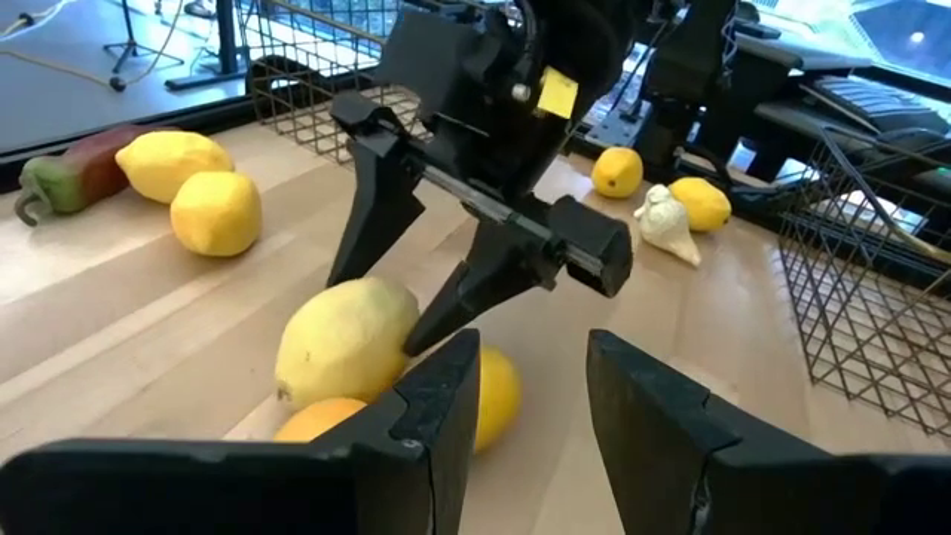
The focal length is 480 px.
Q: Where's the orange at 312,422 relative to the claw, left or right?
A: left
Q: The fruit at 342,357 — how far ahead of the fingertips along the approach axis in millimetres? Digits only.
A: 97
Q: The fruit at 342,357 — how much sideways and how much up or down to line up in millimetres?
A: left 73, then down 56
Q: Is the yellow lemon at 500,387 on the gripper's line, within 37 millimetres?
A: no
Q: What's the forward offset of the orange at 312,422 from the fingertips along the tool axis in millimetres? Digits only.
A: 50
Q: up or down, gripper frame, gripper line to the orange at 312,422, how far
Measure in millimetres.
A: down 57
